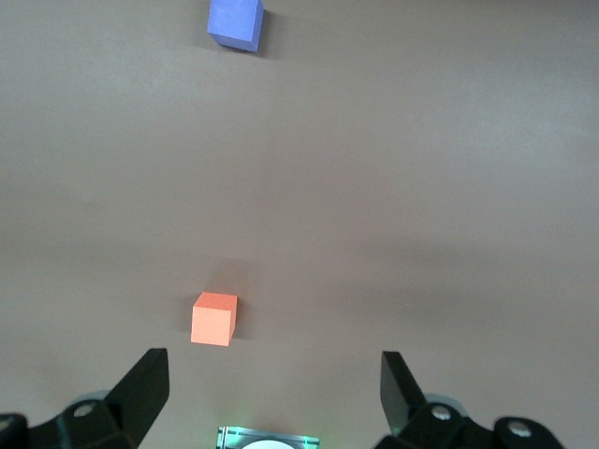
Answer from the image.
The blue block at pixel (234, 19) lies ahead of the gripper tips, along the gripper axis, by 0.335 meters.
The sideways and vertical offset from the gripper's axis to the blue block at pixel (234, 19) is 0.073 meters left and 0.289 meters up.
